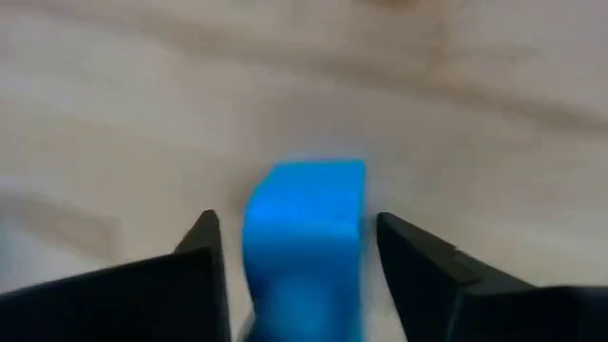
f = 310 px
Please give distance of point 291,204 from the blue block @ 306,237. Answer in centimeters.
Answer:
1.1
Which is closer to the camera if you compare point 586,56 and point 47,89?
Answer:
point 586,56
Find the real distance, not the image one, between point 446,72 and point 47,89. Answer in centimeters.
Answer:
14.9
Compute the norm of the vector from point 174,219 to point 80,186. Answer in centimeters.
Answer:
4.8
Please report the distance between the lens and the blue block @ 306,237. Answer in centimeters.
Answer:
8.1
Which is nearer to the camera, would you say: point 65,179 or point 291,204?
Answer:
point 291,204
